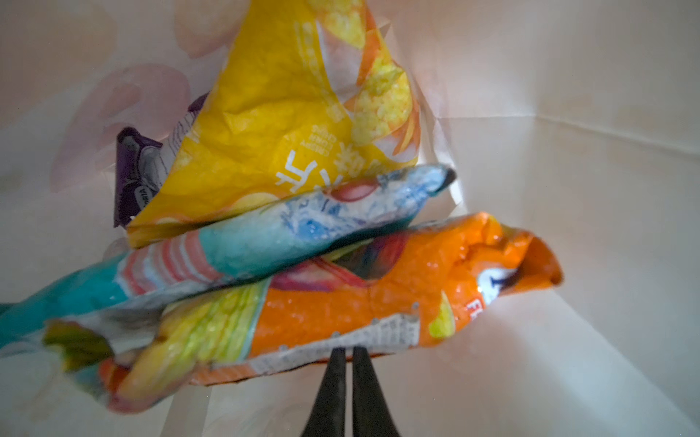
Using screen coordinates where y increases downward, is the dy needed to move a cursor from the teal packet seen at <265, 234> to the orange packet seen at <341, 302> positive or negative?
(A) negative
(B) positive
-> B
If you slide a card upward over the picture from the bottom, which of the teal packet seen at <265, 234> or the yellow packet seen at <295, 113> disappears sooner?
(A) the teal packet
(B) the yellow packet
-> A
